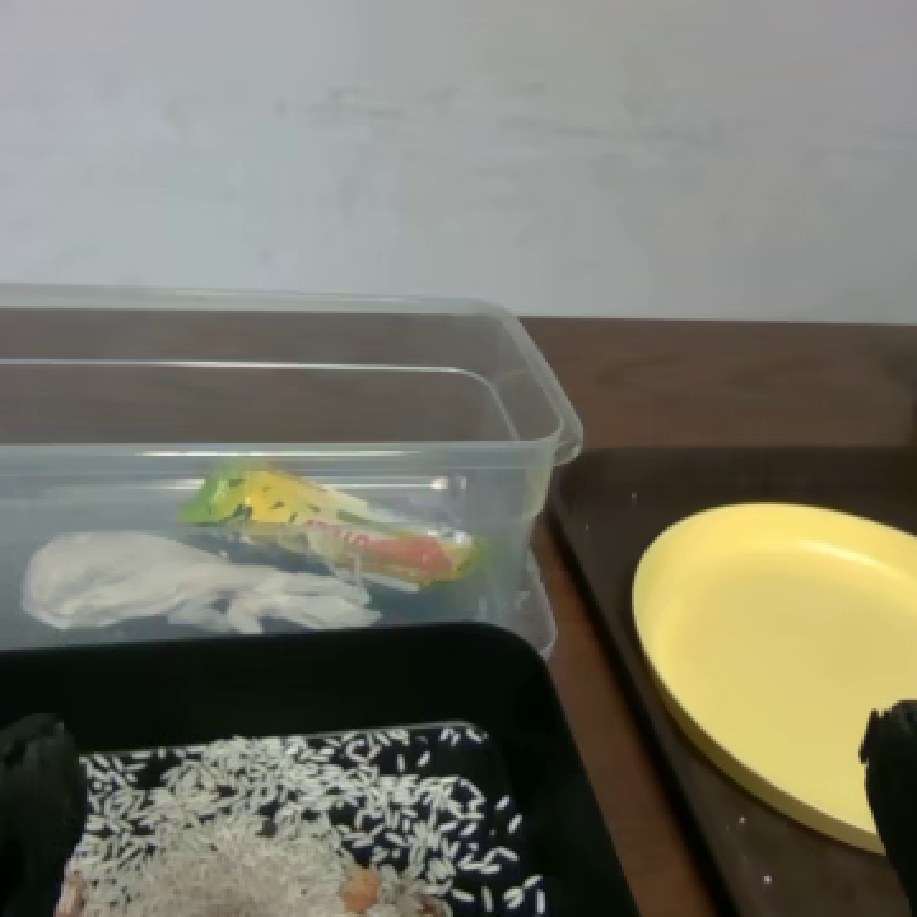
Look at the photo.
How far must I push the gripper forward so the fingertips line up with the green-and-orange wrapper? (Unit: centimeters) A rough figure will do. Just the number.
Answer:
17
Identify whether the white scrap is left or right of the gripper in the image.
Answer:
left
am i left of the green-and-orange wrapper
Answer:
No.
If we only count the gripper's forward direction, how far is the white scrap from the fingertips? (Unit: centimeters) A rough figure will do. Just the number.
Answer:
18
